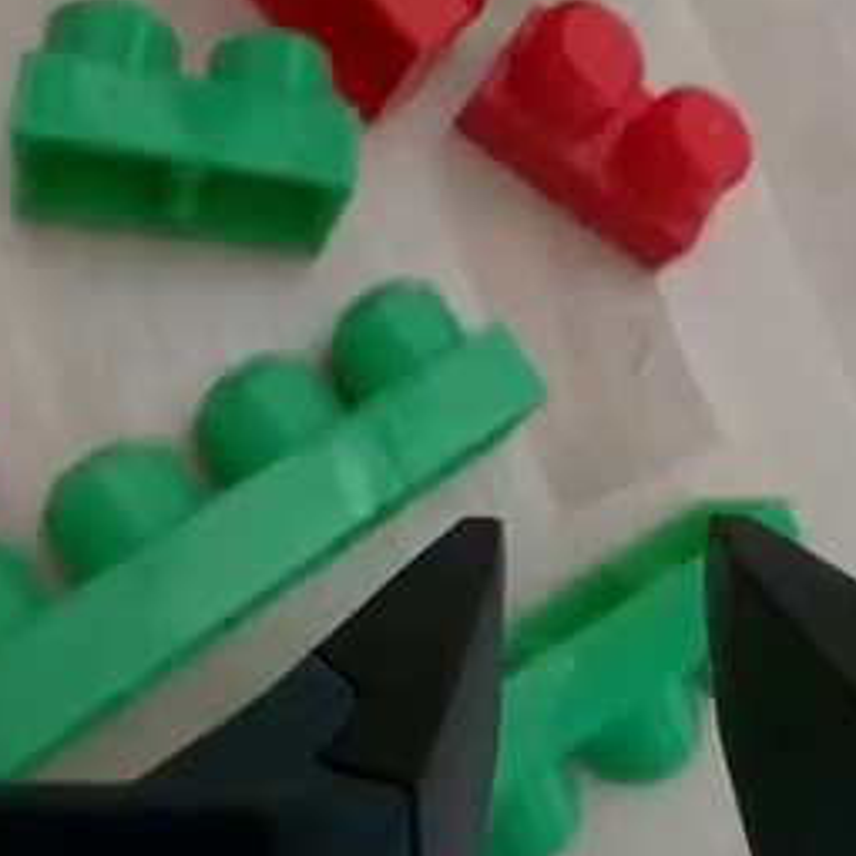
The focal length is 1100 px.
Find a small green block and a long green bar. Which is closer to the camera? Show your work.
Small green block: pixel (595, 666), depth ≈ 21.1 cm
Long green bar: pixel (229, 548), depth ≈ 19.1 cm
Comparison: 19.1 < 21.1
Closer: long green bar
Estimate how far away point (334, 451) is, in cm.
20.2
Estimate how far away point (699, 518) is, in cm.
25.4
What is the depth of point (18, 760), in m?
0.172
